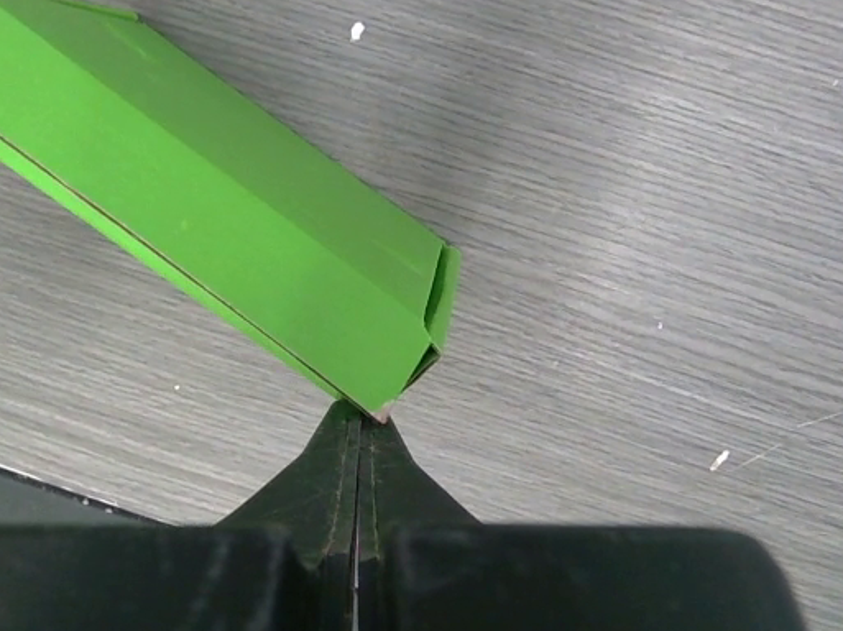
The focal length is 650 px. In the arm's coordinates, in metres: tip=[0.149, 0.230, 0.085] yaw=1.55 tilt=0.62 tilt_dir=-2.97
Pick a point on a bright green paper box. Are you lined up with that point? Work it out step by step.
Bright green paper box: at (66, 87)
Spot straight below the gripper: (392, 342)
Error right in the picture ≈ -0.057 m
Error up in the picture ≈ 0.072 m
Picture right, in the arm's axes = (cos(yaw), sin(yaw)) = (cos(1.55), sin(1.55)) = (0.021, 1.000)
Picture up, in the arm's axes = (-sin(yaw), cos(yaw)) = (-1.000, 0.021)
Move = error right × picture right + error up × picture up = -0.057 × (0.021, 1.000) + 0.072 × (-1.000, 0.021) = (-0.073, -0.055) m
New position = tip + move = (0.149, 0.230) + (-0.073, -0.055) = (0.076, 0.175) m
Distance to move = √((-0.073)² + (-0.055)²) = 0.091 m
Lined up (within 0.02 m)? 0.091 ≥ 0.02, so no
